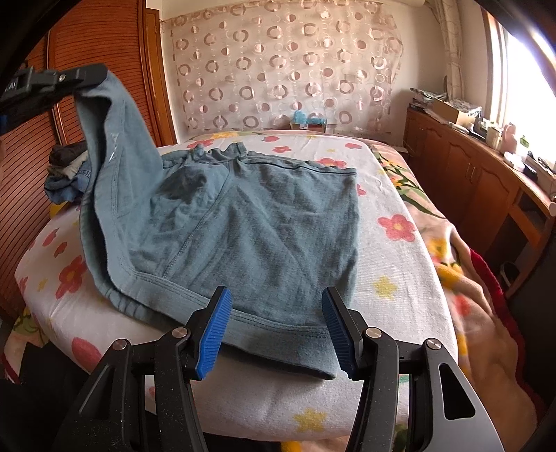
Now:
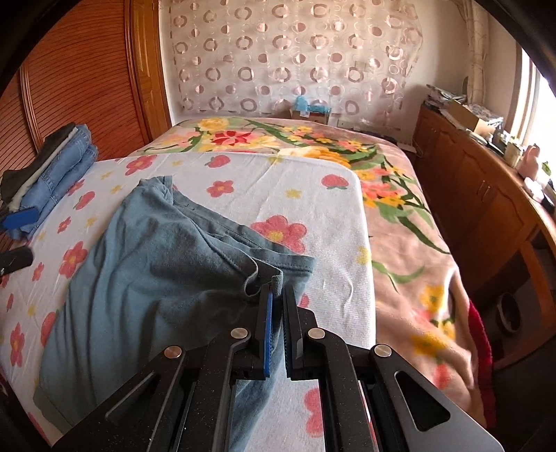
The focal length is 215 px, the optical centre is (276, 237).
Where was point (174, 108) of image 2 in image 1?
[180, 128]
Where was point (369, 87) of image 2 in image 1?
[360, 97]
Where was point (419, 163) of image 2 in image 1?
[412, 161]
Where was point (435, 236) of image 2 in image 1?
[431, 206]
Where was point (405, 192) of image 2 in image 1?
[401, 177]
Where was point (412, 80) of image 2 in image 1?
[397, 86]
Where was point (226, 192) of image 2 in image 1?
[287, 150]
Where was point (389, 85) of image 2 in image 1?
[377, 93]
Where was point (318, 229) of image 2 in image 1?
[352, 162]
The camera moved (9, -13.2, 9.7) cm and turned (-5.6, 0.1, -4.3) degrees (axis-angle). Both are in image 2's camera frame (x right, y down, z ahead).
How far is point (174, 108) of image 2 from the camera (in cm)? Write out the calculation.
In image 1: (180, 128)
Lens distortion: too large to triangulate
Depth: about 179.4 cm
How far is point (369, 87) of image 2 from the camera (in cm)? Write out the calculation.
In image 1: (360, 97)
Lens distortion: too large to triangulate
Depth: about 133.9 cm
